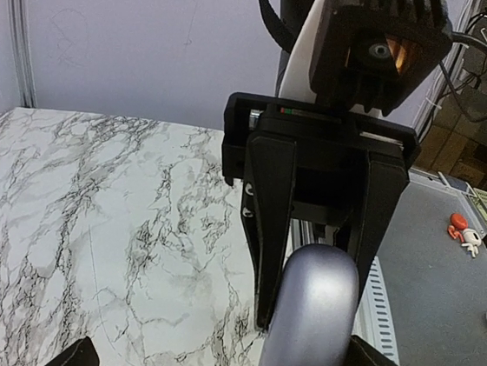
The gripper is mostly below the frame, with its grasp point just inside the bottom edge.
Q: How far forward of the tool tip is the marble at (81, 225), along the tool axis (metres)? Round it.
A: Around 0.28 m to go.
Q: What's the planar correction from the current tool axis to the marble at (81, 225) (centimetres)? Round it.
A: Move the gripper 19 cm left and 10 cm down.
